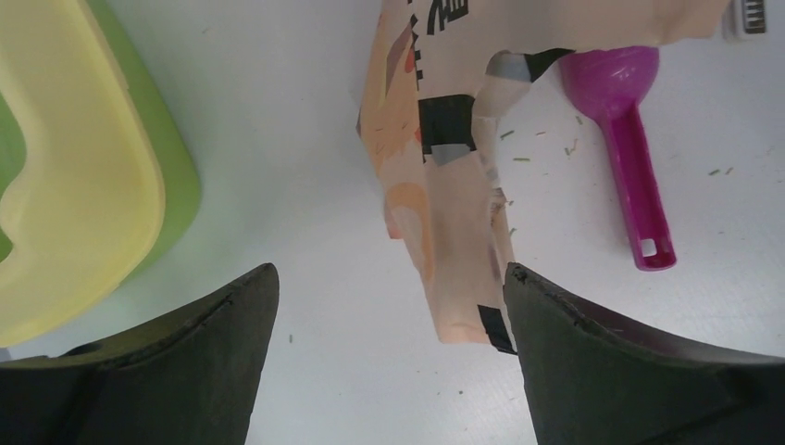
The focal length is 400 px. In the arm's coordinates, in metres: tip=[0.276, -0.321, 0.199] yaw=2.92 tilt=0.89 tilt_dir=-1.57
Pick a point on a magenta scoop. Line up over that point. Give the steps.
Magenta scoop: at (606, 76)
Going straight down, the gripper lands at: (453, 240)
Error right in the picture ≈ 0.107 m
Error up in the picture ≈ 0.112 m
Picture right, in the arm's axes = (cos(yaw), sin(yaw)) = (cos(2.92), sin(2.92)) = (-0.976, 0.220)
Picture up, in the arm's axes = (-sin(yaw), cos(yaw)) = (-0.220, -0.976)
Move = error right × picture right + error up × picture up = 0.107 × (-0.976, 0.220) + 0.112 × (-0.220, -0.976) = (-0.129, -0.086) m
New position = tip + move = (0.276, -0.321) + (-0.129, -0.086) = (0.147, -0.407) m
Distance to move = √((-0.129)² + (-0.086)²) = 0.155 m
Already lined up (within 0.02 m)? 0.155 ≥ 0.02, so no
